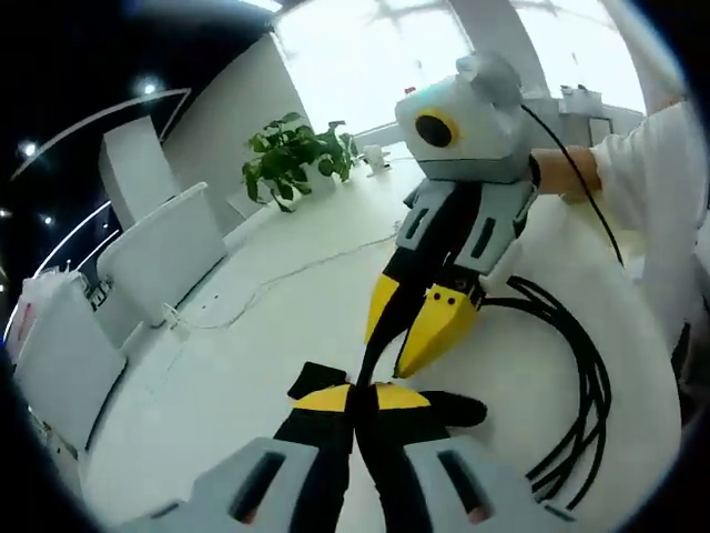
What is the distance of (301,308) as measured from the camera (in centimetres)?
26.3

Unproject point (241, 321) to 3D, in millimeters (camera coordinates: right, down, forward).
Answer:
(-168, 70, 287)

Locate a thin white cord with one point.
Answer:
(262, 289)

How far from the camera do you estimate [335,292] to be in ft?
0.860

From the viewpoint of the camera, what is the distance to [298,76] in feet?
5.827

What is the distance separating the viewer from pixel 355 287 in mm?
257

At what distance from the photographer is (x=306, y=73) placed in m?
1.753

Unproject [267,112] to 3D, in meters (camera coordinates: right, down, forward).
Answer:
(-1.087, -1.802, 2.063)

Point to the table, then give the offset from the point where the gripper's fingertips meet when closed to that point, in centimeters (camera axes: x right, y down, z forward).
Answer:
(221, 401), offset (-14.0, 8.1, 5.2)

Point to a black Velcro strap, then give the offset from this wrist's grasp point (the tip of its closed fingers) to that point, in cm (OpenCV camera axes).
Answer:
[456,412], offset (5.4, 2.7, -2.0)

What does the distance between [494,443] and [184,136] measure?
431.8 centimetres

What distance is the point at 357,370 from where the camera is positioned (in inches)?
6.57

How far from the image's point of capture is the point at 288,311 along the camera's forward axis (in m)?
0.266

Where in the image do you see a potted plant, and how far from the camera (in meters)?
(291, 161), 0.654 meters

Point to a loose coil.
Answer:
(584, 412)

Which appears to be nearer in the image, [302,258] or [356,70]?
[302,258]

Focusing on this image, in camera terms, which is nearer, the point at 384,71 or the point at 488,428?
the point at 488,428

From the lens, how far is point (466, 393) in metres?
0.120

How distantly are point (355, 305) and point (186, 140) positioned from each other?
4.107 metres

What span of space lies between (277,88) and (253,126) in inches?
22.34

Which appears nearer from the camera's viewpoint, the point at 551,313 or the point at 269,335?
the point at 551,313

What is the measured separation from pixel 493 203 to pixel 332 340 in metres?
0.169
